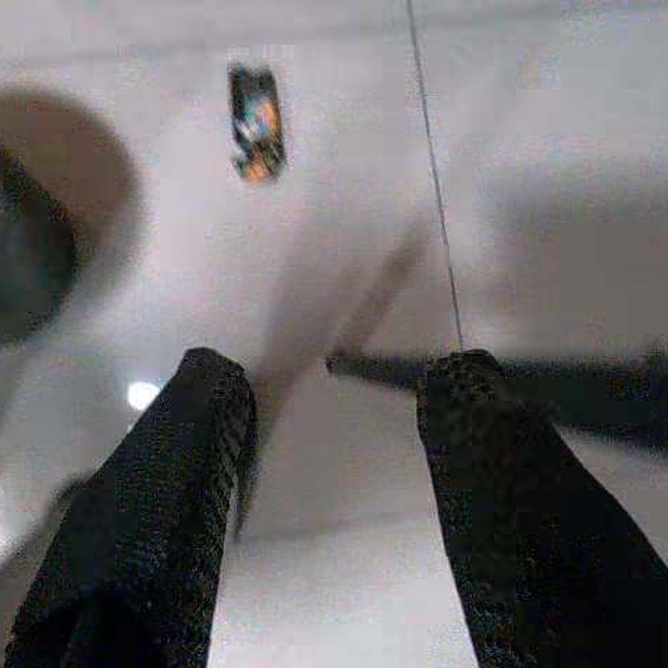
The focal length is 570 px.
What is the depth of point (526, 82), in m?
0.649
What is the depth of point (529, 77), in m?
0.649
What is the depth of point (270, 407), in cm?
61.9
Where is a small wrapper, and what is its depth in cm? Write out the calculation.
Location: (258, 123)
Endpoints: (253, 67), (261, 182)
Apparent size = √((261 - 253)² + (182 - 67)²) = 115 px
Actual size ≈ 12.6 cm
Distance from the camera = focal length × actual size / apparent size = 570 × 12.6 / 115 = 62.5 cm
